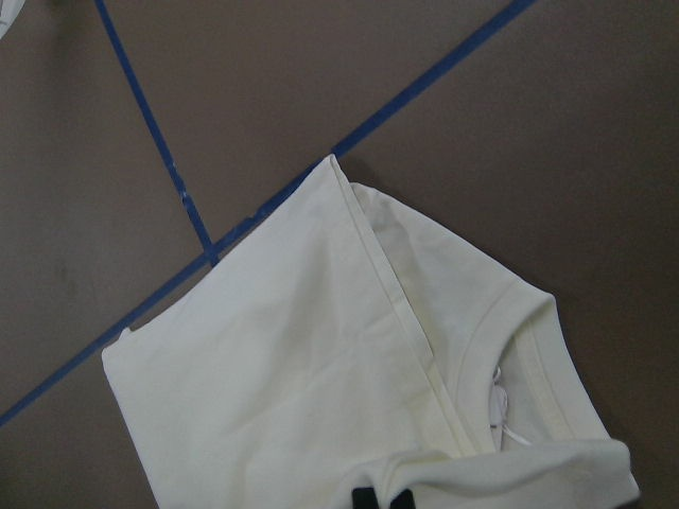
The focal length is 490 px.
what depth is point (415, 121) at
A: 194 mm
B: 336 mm

B

So how far away from us is point (385, 399) in this picture?
A: 187 mm
B: 311 mm

B

the depth at point (516, 336)?
A: 285 mm
B: 1287 mm
C: 605 mm
D: 134 mm

A

Depth reading at point (148, 320)?
A: 113 mm
B: 222 mm
C: 848 mm
D: 434 mm

D

For this image, determine the depth of point (570, 262).
A: 67 mm
B: 138 mm
C: 286 mm

C

Estimate depth: point (323, 142).
A: 519 mm
B: 368 mm
C: 731 mm

B

depth of point (625, 438)
A: 264 mm
B: 862 mm
C: 477 mm
D: 1558 mm

A

From point (385, 399), how far is point (148, 320)?
A: 375 mm
B: 236 mm
C: 93 mm
D: 148 mm

B

